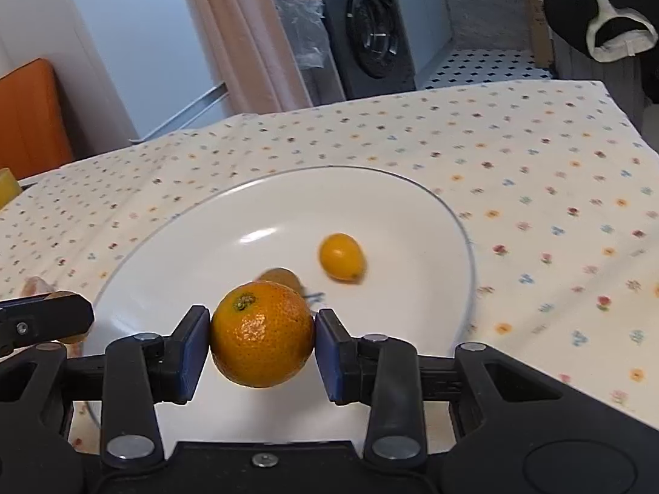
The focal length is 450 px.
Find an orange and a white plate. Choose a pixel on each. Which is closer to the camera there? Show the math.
Orange: at (263, 334), depth ≈ 12.0 cm
White plate: at (414, 294), depth ≈ 20.8 cm
Depths: 12.0 < 20.8
Closer to the camera: orange
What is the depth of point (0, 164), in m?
1.191
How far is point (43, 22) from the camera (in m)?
0.993
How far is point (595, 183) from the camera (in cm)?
23.5
